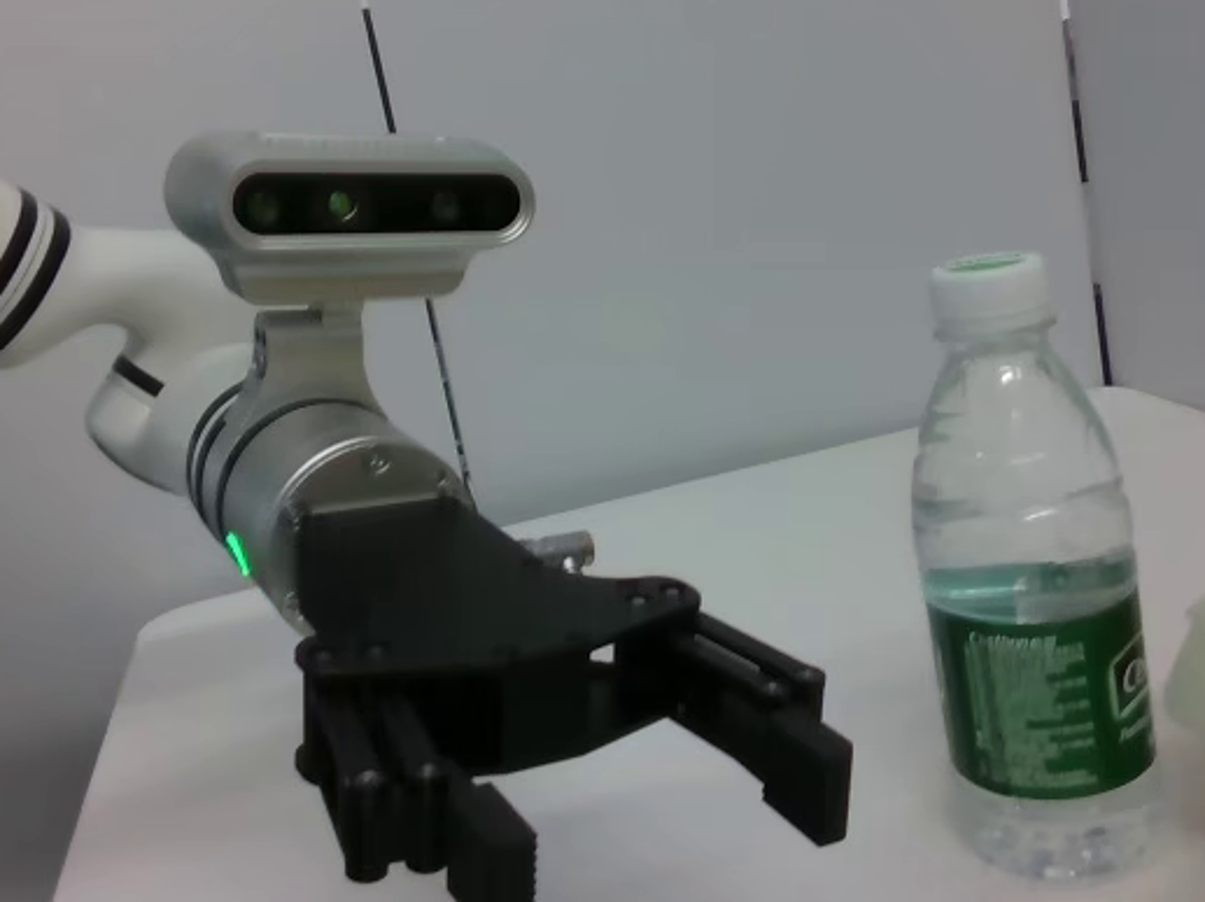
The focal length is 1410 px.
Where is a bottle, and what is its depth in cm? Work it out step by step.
Pixel: (1029, 602)
Endpoints: (921, 583), (1133, 551)
Apparent span = sqrt((1133 - 921)**2 + (583 - 551)**2) = 214 px
Physical span ~ 5.8 cm
Distance from the camera = focal length * physical span / apparent span = 1410 * 5.8 / 214 = 38.2 cm
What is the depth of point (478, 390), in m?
0.815
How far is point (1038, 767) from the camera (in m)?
0.394
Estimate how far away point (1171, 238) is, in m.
0.786
